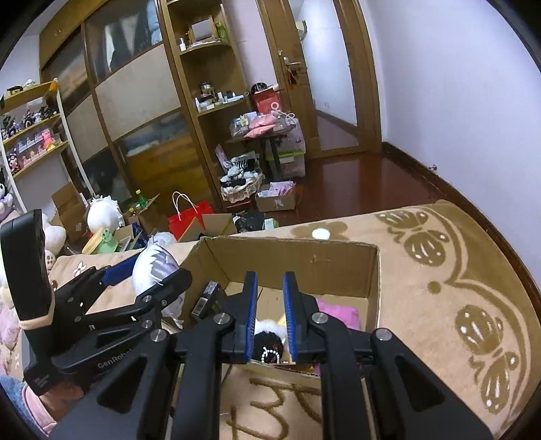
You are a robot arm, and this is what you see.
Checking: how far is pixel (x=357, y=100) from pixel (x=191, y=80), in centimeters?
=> 140.1
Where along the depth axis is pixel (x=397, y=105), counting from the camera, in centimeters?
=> 131.4
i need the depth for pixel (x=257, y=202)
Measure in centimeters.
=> 127.6
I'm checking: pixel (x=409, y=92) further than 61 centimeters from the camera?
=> yes
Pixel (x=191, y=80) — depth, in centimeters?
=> 102.1
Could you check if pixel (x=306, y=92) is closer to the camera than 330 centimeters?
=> yes
